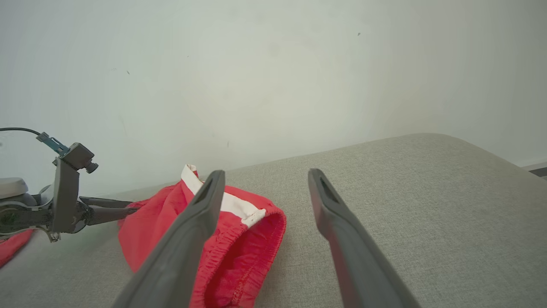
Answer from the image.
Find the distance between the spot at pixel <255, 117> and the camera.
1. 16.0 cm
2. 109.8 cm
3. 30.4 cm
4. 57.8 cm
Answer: 4
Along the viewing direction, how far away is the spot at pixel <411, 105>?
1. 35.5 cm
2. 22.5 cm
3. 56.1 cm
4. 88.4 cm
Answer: 3
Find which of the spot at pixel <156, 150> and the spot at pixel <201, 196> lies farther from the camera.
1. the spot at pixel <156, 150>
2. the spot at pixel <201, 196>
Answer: 1
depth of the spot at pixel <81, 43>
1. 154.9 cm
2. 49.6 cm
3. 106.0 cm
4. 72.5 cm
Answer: 2
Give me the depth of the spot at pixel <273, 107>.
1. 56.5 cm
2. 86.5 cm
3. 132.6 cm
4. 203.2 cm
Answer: 1
